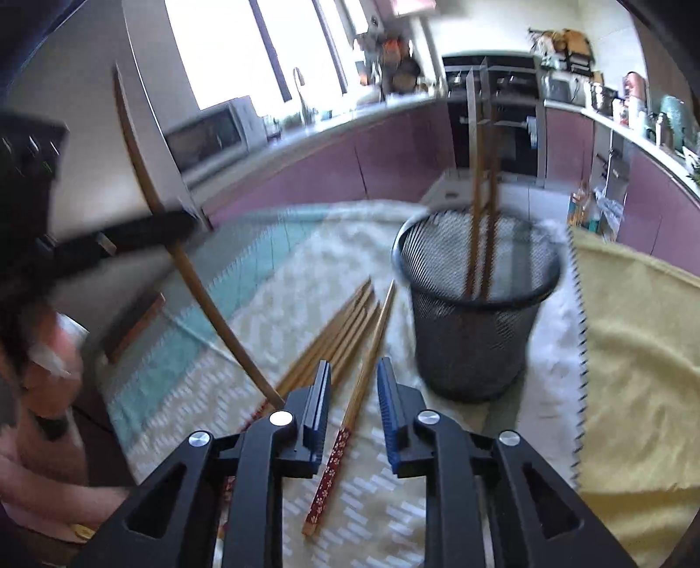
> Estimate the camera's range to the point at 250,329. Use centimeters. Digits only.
26.6
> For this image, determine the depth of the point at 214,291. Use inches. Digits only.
13.3
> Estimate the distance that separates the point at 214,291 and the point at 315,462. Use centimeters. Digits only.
33.2
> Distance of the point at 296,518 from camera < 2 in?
no
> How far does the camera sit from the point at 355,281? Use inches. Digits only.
10.9
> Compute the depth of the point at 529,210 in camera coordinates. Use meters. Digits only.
1.523
